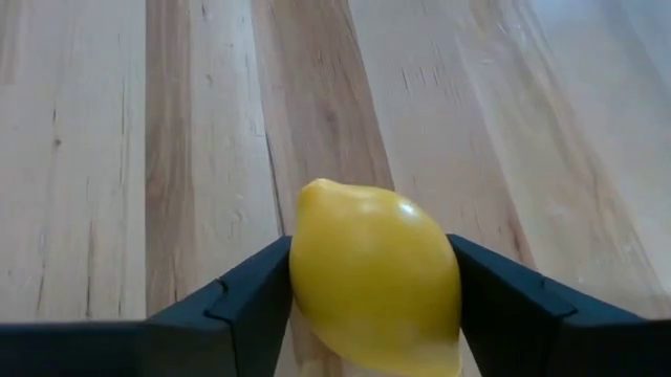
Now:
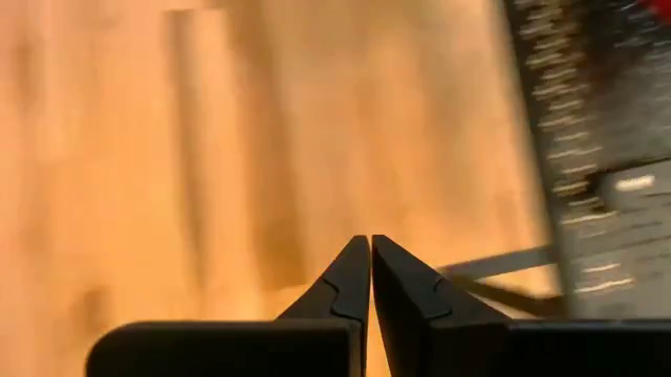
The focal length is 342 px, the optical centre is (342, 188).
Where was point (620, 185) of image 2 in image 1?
out of view
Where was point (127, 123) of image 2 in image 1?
[71, 34]
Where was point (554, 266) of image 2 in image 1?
out of view
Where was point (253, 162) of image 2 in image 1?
[292, 92]
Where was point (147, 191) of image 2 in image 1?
[87, 142]
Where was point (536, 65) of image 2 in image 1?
out of view
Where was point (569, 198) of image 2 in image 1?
out of view
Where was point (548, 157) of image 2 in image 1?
out of view
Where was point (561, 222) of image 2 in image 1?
out of view
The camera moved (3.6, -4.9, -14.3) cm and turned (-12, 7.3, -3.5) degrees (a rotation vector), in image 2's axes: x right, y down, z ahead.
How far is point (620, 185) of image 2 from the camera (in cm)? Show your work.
Same point in image 1: out of view, so can't triangulate
Estimated depth ≈ 34.6 cm
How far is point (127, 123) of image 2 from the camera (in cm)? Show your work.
Same point in image 1: (71, 34)
Lens distortion: small
With the camera's turn undone = (71, 34) rotated by (12, -7.3, 3.5) degrees = (-43, -116)
Shift in y = -116 − 123 = -239 px
Pixels from centre = -116 − 188 = -304 px
Depth = (focal length × move down − pixels from centre × move ahead) ÷ shift = (342 × (-4.9) − (-304) × (-14.3)) ÷ (-239) = (-1675.8 − 4347.2) ÷ (-239) = -6023 ÷ (-239) = 25.2 cm
